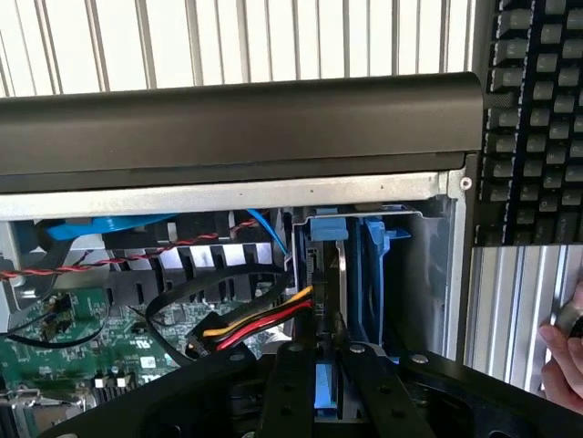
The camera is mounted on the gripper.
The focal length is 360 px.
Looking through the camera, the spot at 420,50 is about 0.295m away.
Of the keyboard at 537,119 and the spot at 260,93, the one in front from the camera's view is the spot at 260,93.
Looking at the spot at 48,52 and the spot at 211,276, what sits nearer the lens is the spot at 211,276.
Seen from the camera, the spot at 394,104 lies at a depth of 0.137m.
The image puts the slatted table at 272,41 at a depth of 0.294m.
